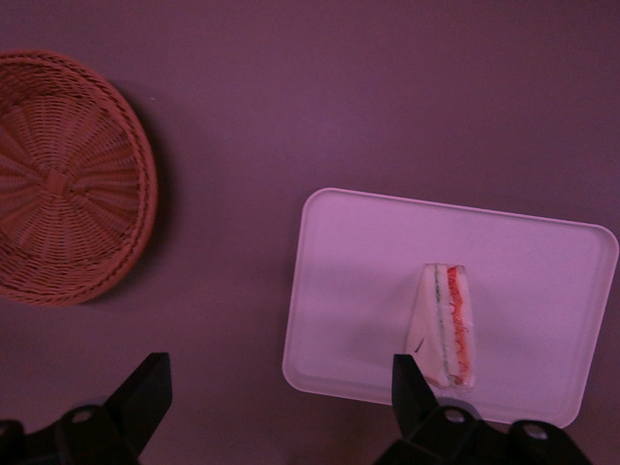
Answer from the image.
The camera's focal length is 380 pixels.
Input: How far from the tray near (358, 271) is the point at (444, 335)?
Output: Best guess: 12.4 centimeters.
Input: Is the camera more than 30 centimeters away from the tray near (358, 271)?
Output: Yes
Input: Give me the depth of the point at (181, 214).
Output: The camera is 47.8 centimeters from the point at (181, 214).
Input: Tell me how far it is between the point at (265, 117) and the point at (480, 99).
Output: Best guess: 25.3 centimeters.
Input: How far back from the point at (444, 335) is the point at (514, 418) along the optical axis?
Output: Close to 7.3 centimeters.
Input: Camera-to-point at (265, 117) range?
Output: Somewhere near 45.5 centimeters.
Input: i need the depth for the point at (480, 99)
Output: About 43.6 centimeters.
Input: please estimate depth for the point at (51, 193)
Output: About 47.1 centimeters.
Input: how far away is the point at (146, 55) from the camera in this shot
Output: 45.4 centimeters, roughly.
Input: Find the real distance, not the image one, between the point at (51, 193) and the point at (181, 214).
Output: roughly 16.5 centimeters
